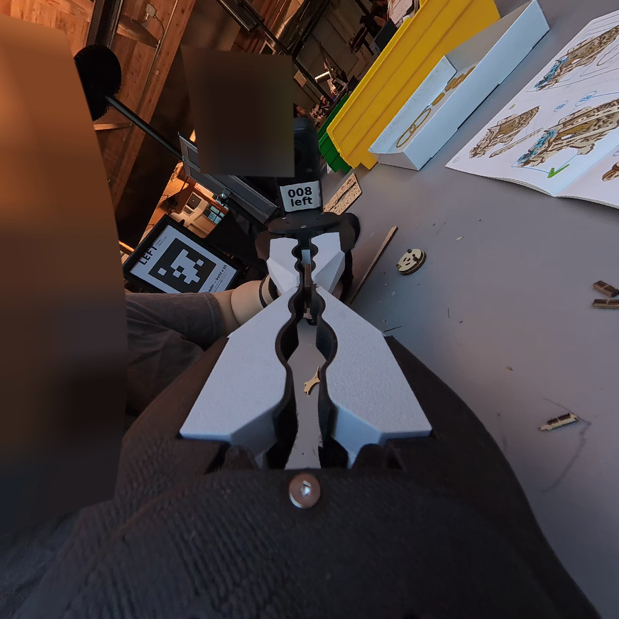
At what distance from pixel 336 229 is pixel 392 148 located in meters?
0.338

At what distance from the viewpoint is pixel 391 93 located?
17.26 inches

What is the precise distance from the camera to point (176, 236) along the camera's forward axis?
85.8 centimetres

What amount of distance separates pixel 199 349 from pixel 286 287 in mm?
298

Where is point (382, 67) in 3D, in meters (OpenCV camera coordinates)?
(0.118, -0.389, 0.418)

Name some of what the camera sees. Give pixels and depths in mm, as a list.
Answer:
- wooden strip (373,263): 287 mm
- instruction booklet (552,134): 177 mm
- white box (468,83): 285 mm

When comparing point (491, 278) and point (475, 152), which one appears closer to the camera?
point (491, 278)

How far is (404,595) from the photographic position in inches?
1.52

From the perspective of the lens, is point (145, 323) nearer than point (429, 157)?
No

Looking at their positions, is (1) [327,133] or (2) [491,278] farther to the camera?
(1) [327,133]

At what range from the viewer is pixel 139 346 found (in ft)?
1.151

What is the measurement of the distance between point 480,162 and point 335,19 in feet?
21.561

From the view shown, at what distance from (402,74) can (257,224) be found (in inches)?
23.57

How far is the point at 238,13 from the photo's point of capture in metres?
1.992

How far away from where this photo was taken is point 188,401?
7.2cm

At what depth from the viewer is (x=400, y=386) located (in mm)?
76

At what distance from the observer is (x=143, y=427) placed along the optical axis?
6.6 cm

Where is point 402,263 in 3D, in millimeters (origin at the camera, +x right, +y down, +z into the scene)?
(85, -42, 237)
